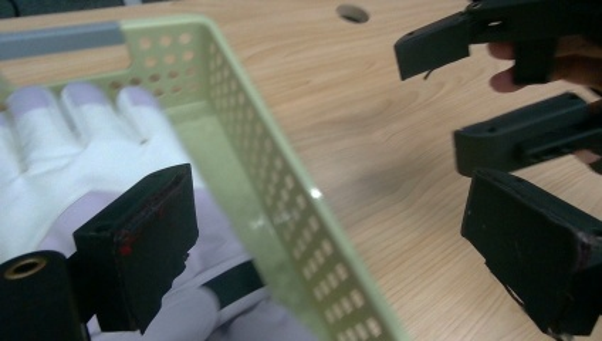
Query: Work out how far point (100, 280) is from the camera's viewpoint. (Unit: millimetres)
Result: 57
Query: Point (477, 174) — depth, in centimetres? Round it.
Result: 9
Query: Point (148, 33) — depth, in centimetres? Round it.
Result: 23
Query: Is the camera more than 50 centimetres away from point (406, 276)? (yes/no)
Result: no
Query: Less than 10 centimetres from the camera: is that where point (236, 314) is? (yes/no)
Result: no
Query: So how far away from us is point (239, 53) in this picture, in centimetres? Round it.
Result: 35
